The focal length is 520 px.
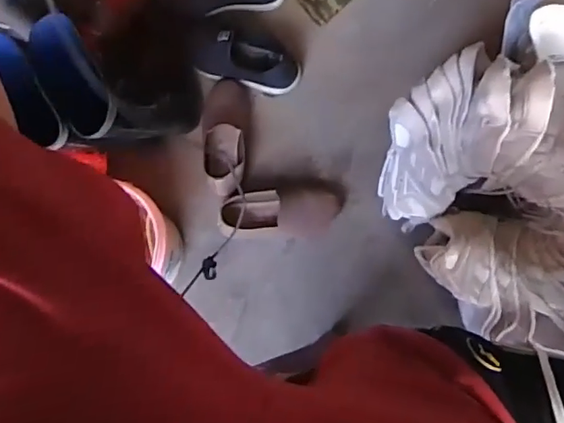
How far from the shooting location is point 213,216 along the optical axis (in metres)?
1.105

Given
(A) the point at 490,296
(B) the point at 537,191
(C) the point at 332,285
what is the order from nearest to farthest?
(B) the point at 537,191
(A) the point at 490,296
(C) the point at 332,285

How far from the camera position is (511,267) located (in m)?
0.861

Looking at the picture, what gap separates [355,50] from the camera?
1136 millimetres

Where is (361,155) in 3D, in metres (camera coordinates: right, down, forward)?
(0.170, -0.121, 1.116)

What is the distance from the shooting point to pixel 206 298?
3.378ft

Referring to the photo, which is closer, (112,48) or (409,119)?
(409,119)

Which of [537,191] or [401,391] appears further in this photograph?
[537,191]

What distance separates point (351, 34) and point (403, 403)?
89.0cm

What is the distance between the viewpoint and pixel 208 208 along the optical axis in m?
1.109

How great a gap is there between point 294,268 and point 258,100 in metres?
0.385

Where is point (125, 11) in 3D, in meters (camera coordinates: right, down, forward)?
(-0.400, -0.512, 1.331)

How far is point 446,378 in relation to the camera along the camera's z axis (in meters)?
0.454

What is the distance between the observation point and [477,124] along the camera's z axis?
80.6cm

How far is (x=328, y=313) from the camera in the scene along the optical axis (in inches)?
42.54

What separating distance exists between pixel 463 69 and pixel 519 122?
148 mm

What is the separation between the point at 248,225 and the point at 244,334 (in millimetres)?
224

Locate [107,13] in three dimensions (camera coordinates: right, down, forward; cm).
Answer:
(-44.0, -50.1, 131.2)

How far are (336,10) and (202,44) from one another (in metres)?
0.351

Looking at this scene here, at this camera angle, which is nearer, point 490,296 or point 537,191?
point 537,191

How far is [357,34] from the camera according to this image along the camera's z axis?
3.733 ft

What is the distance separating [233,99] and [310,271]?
1.386ft

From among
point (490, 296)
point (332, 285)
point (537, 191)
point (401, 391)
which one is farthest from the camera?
point (332, 285)
